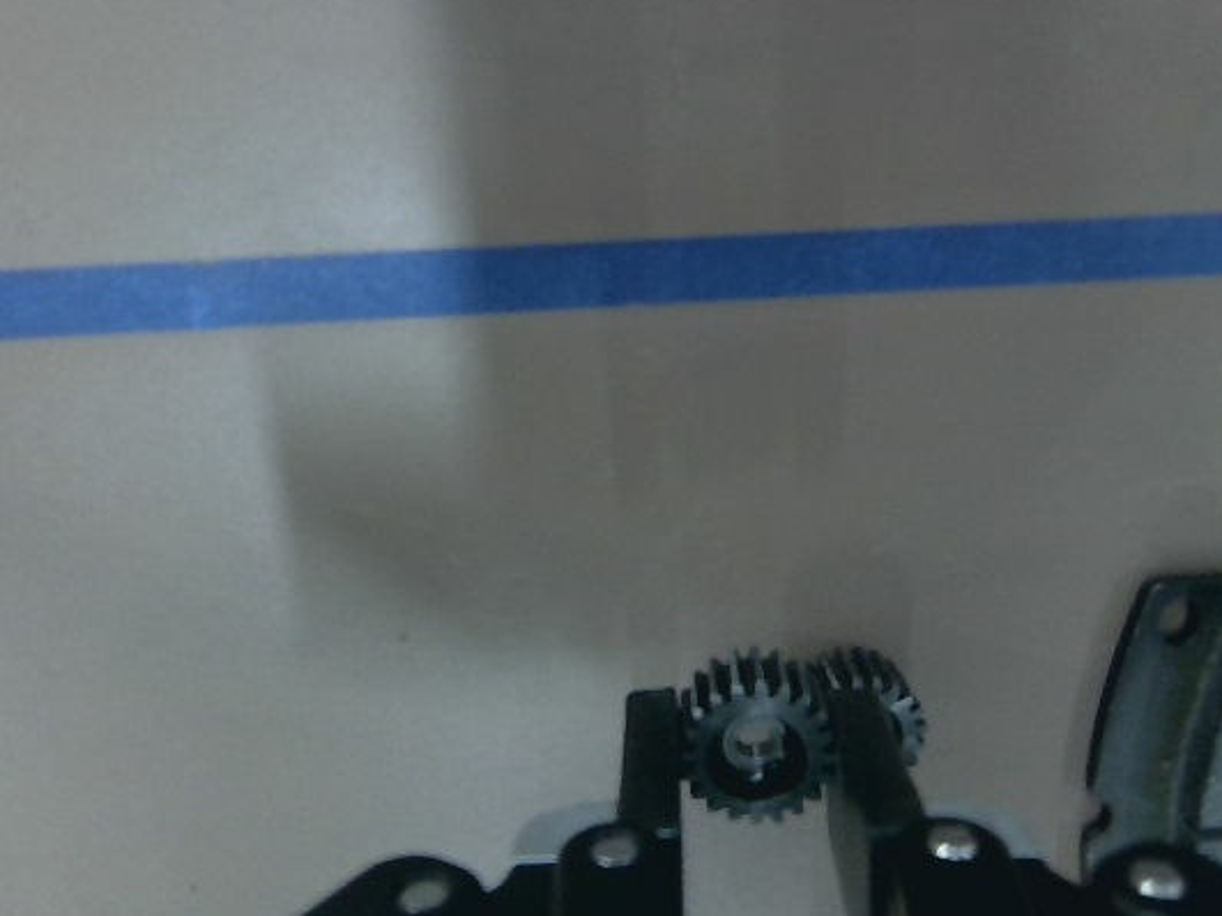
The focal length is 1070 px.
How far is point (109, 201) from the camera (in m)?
0.15
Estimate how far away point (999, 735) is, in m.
0.18
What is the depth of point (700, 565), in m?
0.17
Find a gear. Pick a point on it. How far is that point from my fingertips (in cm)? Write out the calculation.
Where the fingertips would meet: pixel (751, 757), depth ≈ 16.0 cm
Gear: pixel (758, 726), depth ≈ 15.5 cm
Forward = object depth - fingertip depth = 15.5 - 16.0 = -0.5 cm
Right of the fingertips ≈ 0.1 cm
Down from the fingertips ≈ -0.6 cm
Total distance = sqrt(forward^2 + right^2 + down^2) = sqrt((-0.5)^2 + 0.1^2 + (-0.6)^2) = 0.8 cm
